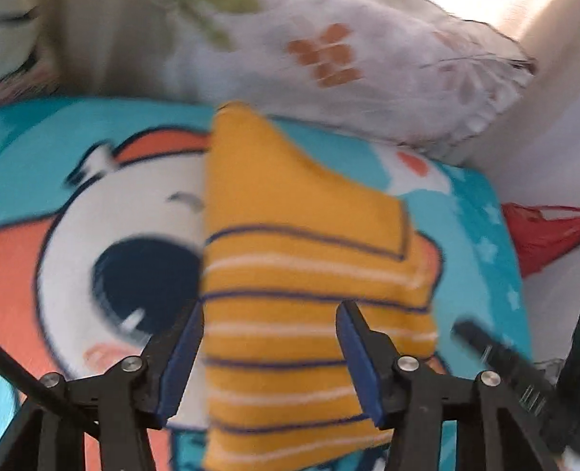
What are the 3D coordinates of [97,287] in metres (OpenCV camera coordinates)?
(-0.146, 0.041, 0.187)

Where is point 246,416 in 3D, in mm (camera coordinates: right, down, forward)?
(-24, 108, 150)

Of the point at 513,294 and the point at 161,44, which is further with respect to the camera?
the point at 513,294

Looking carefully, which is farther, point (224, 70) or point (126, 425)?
point (224, 70)

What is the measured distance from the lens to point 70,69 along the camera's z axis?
0.24 meters

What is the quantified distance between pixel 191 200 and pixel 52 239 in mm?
130

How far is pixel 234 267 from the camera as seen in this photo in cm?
18.2

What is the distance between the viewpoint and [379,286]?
0.21 metres

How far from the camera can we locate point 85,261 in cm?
19.0

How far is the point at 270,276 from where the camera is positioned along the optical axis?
0.18m

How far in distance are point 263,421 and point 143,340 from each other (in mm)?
105

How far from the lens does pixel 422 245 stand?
1.107 feet

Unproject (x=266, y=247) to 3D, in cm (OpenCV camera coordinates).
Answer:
(-1.5, 0.8, 19.1)

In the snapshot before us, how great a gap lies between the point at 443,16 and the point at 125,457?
0.39 m

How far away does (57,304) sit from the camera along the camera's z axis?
0.549 feet

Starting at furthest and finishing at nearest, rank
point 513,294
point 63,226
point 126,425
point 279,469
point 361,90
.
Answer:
point 513,294, point 361,90, point 63,226, point 279,469, point 126,425

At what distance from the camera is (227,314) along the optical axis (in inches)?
6.67

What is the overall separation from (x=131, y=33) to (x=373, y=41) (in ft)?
0.82

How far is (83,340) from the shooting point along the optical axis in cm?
16.7

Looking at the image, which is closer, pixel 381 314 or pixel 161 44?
pixel 381 314

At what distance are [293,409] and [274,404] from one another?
0.044ft

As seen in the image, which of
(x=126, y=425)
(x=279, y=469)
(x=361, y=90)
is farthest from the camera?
(x=361, y=90)

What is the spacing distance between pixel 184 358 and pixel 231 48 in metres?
0.26
